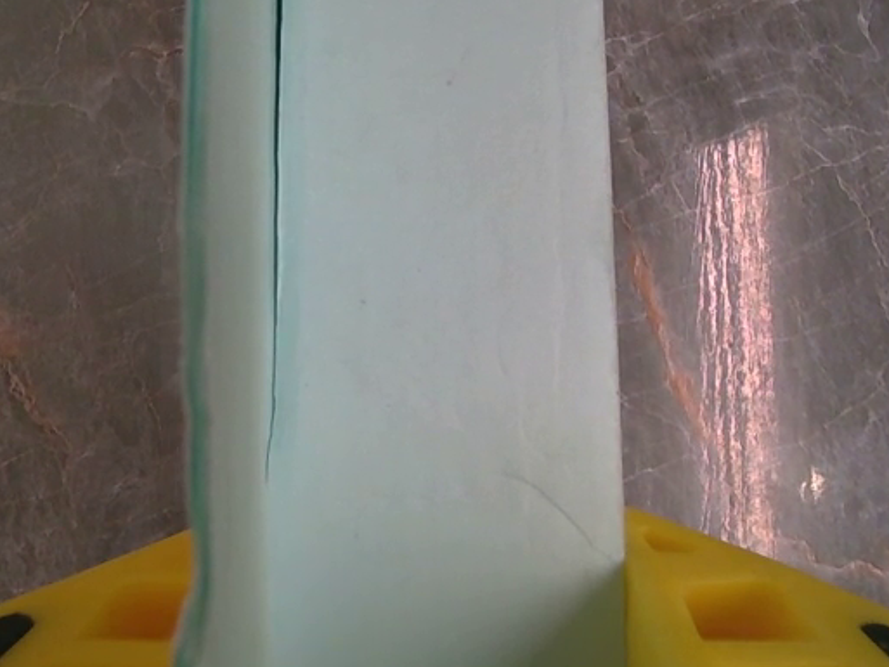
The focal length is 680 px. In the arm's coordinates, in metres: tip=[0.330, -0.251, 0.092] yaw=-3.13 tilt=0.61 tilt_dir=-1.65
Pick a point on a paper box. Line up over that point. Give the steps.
Paper box: at (423, 222)
Spot straight below the gripper: (440, 544)
Offset right in the image ≈ -0.003 m
Offset up in the image ≈ 0.039 m
Image right, in the arm's axes = (cos(yaw), sin(yaw)) = (cos(-3.13), sin(-3.13)) = (-1.000, -0.012)
Image up, in the arm's axes = (-sin(yaw), cos(yaw)) = (0.012, -1.000)
Move = offset right × image right + offset up × image up = -0.003 × (-1.000, -0.012) + 0.039 × (0.012, -1.000) = (0.003, -0.039) m
New position = tip + move = (0.330, -0.251) + (0.003, -0.039) = (0.333, -0.290) m
Distance to move = √(0.003² + (-0.039)²) = 0.039 m
Already lined up (within 0.02 m)? 0.039 ≥ 0.02, so no
